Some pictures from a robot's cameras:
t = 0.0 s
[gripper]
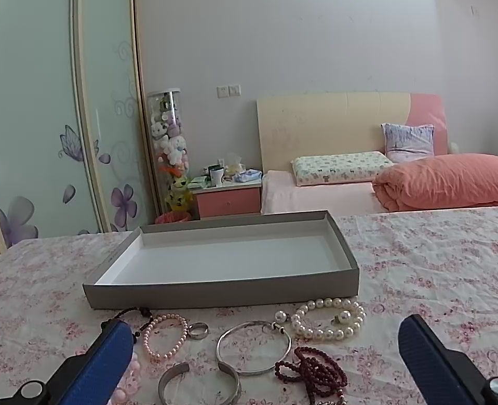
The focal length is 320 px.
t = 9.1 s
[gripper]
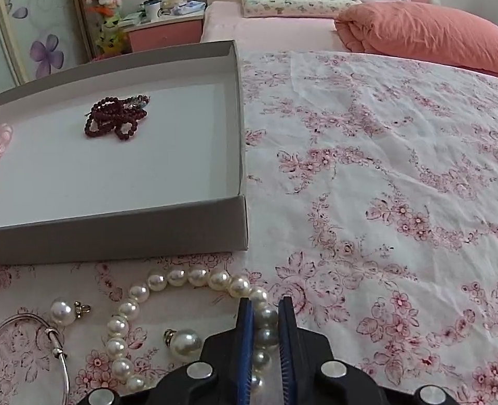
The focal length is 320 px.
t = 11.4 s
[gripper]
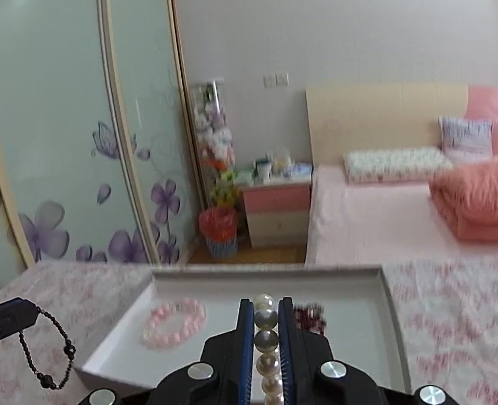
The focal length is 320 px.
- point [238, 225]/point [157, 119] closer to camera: Point [157, 119].
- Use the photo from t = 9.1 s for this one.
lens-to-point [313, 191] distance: 0.18 m.
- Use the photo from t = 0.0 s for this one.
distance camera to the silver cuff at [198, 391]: 0.23 m.
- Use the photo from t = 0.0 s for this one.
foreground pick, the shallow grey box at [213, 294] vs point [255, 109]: The shallow grey box at [213, 294].
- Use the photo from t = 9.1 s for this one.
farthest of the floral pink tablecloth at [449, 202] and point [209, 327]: The floral pink tablecloth at [449, 202].
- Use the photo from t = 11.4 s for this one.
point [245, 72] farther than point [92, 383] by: 1.95 m.
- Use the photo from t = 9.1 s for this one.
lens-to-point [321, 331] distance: 0.12 m.
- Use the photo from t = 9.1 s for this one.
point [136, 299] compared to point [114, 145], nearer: Point [136, 299].
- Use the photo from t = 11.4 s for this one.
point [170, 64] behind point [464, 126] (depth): 0.37 m.
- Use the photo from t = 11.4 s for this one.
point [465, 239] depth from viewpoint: 1.00 m.
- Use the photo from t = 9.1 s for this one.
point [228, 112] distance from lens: 0.23 m.
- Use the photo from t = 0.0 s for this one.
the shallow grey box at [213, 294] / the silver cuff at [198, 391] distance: 0.12 m.
